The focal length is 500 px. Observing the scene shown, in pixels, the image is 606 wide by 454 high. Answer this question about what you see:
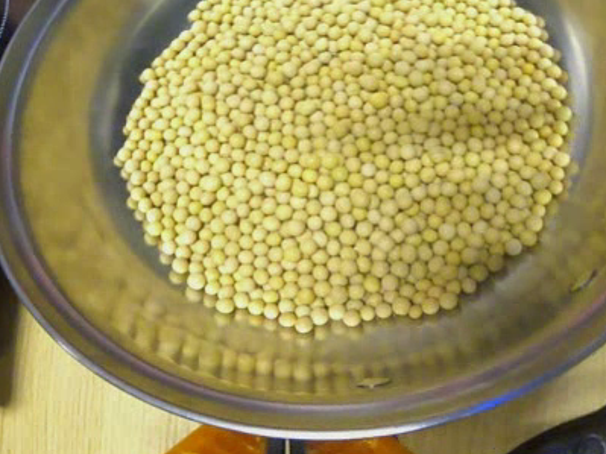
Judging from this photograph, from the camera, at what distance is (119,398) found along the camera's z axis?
20.4 cm

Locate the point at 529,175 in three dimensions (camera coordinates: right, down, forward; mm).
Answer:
(82, -20, 162)

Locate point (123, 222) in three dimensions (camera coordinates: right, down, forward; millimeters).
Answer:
(-71, -1, 184)

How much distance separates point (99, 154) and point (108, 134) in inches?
0.47

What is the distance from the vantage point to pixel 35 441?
0.668 feet

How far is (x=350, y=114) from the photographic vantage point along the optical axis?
0.594 ft

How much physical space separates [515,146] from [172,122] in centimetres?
13.8

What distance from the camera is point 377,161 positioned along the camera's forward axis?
17.5 cm

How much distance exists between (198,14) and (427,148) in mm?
126

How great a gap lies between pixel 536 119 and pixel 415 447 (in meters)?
0.150

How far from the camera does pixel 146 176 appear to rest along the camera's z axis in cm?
19.2

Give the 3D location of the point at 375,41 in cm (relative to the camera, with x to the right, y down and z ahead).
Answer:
(3.1, -8.6, 18.5)

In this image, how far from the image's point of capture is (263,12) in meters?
0.196

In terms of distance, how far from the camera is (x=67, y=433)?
0.202 metres

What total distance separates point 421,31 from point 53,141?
162mm

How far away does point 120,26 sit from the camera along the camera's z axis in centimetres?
19.7

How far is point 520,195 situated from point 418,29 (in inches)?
3.46

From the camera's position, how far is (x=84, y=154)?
0.188m
